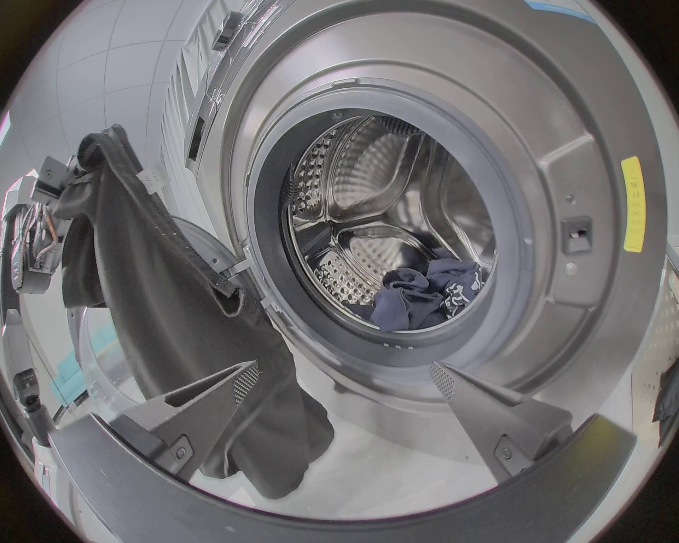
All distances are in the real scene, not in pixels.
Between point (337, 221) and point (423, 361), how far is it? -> 44.3 centimetres
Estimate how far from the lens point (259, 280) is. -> 31.5 centimetres
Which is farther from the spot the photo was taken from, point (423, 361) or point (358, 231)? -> point (358, 231)
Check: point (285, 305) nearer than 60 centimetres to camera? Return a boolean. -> true
